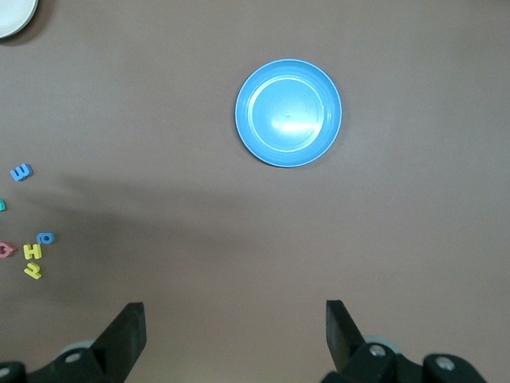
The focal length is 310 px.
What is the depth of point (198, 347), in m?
0.651
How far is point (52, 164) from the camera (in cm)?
62.3
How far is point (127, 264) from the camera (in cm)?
63.8
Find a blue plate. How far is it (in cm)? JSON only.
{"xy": [289, 104], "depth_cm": 58.7}
